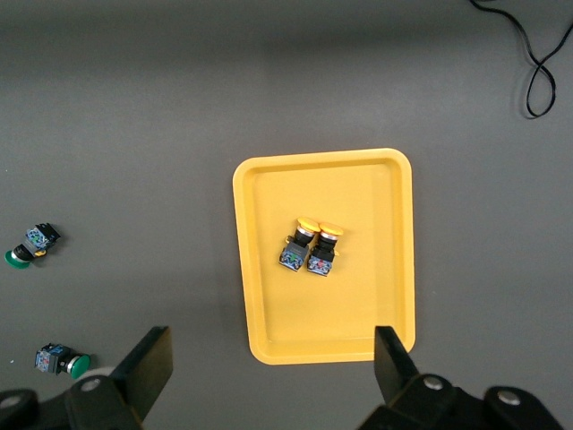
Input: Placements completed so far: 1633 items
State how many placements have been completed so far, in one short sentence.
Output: So far, 1633 items have been placed.
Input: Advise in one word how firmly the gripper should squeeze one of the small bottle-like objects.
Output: Gently
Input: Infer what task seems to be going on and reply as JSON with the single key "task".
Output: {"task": "sorting small bottle-like objects by cap colour"}
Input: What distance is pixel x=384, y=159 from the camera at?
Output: About 511 millimetres
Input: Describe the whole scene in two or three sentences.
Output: A yellow tray sits on a plain grey surface with two small dark, yellow-capped items lying side by side in it. Two similar items with green ends lie on the surface to the left. Black gripper parts show along the bottom edge, and a black cable loops in the top right corner.
